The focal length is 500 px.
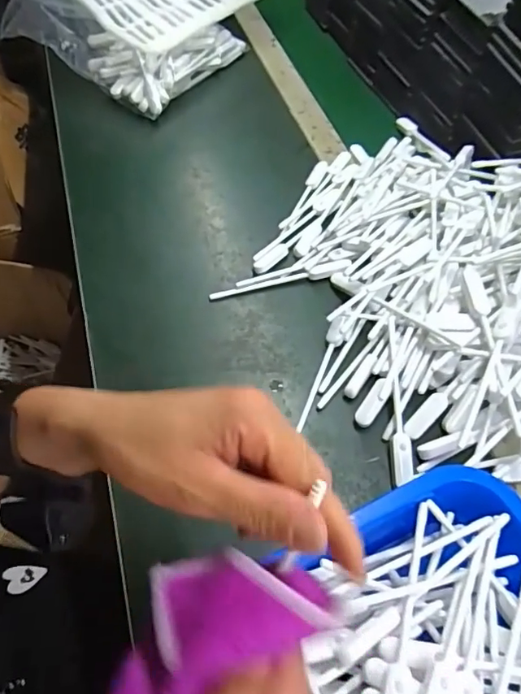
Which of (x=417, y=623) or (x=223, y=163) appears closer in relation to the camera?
(x=417, y=623)

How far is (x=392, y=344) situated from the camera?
45.6cm

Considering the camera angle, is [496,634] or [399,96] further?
[399,96]

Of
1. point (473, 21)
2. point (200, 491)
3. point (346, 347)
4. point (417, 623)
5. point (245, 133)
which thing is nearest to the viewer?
point (200, 491)

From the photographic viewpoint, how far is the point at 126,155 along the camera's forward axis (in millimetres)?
592

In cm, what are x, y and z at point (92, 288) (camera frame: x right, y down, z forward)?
(-16.8, -5.9, 48.6)

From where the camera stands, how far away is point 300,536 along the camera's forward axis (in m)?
0.20

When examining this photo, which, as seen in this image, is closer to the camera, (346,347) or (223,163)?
(346,347)

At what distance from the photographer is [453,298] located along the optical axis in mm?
455

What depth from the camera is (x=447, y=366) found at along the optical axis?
16.60 inches

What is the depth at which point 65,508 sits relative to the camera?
0.900 ft

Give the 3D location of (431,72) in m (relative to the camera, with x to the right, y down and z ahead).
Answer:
(0.194, -0.314, 0.583)

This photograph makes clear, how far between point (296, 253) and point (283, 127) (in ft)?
0.69

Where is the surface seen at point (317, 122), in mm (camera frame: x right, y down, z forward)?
(70, -283, 630)

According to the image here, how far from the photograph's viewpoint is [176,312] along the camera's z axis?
1.570ft

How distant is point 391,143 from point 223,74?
26.4 centimetres

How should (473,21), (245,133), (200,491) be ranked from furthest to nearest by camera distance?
(245,133)
(473,21)
(200,491)

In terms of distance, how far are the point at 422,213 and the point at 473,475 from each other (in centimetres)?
28.1

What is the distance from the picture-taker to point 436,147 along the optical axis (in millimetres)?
584

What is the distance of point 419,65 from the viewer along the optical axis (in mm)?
599

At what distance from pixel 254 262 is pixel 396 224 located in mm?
151

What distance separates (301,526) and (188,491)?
50mm
